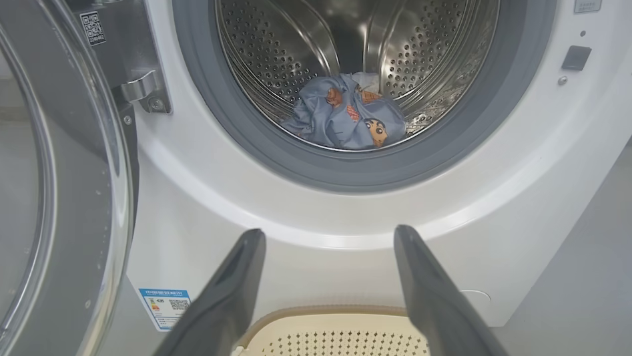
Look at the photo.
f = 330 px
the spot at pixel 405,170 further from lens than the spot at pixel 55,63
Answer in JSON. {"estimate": true}
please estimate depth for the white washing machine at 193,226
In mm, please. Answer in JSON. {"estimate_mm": 371}
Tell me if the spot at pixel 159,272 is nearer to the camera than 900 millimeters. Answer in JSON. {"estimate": true}
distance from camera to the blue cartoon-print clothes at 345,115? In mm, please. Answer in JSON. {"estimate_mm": 404}
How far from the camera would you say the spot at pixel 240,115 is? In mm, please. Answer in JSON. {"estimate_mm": 315}
